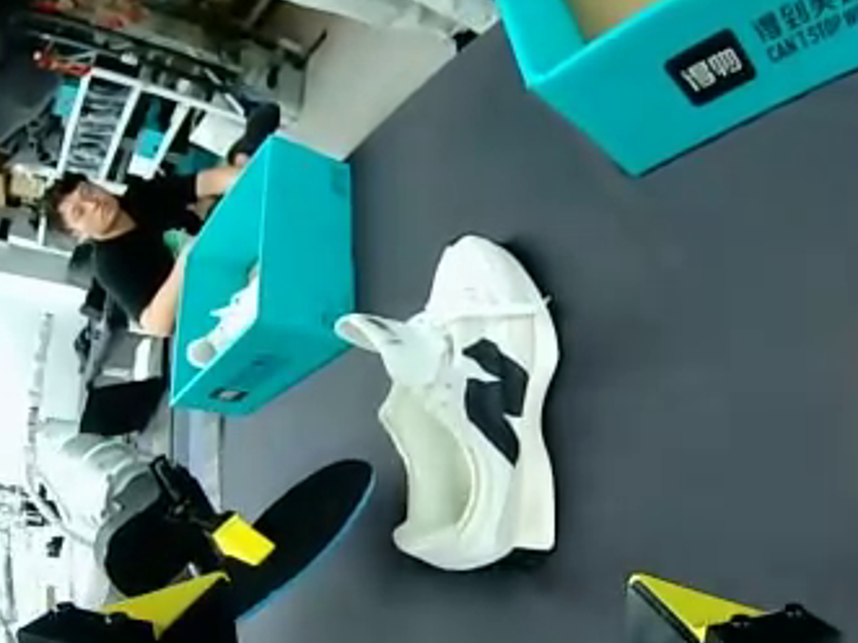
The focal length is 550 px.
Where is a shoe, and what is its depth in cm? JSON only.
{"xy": [475, 359], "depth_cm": 42.1}
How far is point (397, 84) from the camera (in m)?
2.217
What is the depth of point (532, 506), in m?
0.415
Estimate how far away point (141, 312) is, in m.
1.453
